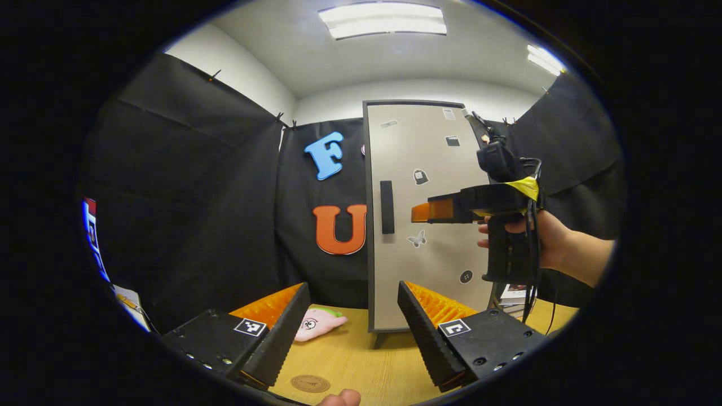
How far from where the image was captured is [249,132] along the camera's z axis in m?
0.850

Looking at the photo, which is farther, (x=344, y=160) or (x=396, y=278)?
(x=344, y=160)

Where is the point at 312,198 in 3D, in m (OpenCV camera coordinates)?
(-0.262, -0.022, 1.001)

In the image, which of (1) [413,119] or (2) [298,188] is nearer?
(1) [413,119]

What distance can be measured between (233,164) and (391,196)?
82.2 centimetres

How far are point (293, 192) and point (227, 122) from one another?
2.043 ft

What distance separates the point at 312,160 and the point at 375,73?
1862 millimetres

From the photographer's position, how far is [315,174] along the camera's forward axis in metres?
1.061

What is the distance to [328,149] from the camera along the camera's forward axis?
1122 mm

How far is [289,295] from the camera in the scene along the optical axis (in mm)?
116

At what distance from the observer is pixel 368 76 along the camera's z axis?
1.876 m

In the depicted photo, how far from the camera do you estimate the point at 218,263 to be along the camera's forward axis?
1.994ft

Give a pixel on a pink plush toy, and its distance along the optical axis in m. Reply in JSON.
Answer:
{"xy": [318, 322], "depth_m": 0.479}

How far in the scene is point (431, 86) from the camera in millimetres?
1708

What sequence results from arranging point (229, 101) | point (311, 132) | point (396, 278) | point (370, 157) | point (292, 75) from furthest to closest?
point (292, 75)
point (311, 132)
point (229, 101)
point (370, 157)
point (396, 278)

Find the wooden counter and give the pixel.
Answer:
(361, 361)

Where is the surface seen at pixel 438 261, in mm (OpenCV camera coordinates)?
(200, 171, 402)

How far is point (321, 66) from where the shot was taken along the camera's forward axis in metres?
1.668

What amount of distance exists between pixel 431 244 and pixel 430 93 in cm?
215.2
